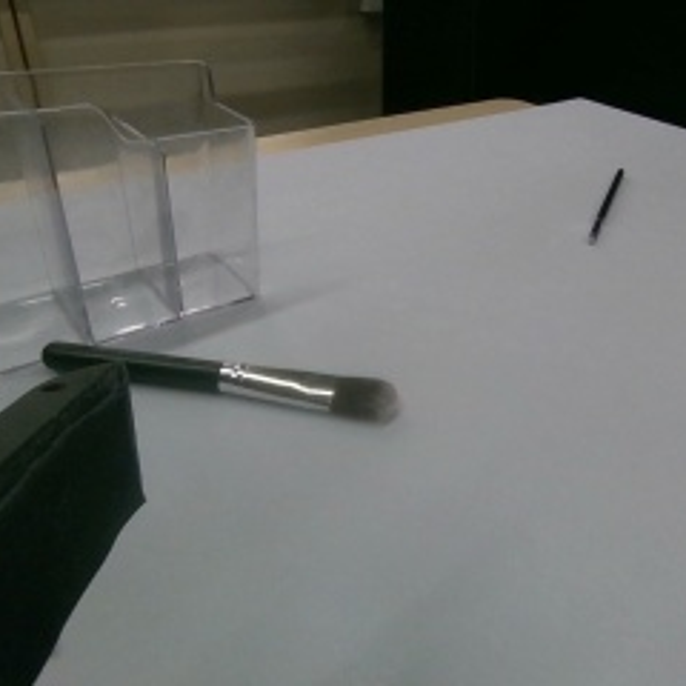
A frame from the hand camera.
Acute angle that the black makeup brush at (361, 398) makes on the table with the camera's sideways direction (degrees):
9
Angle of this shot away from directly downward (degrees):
55
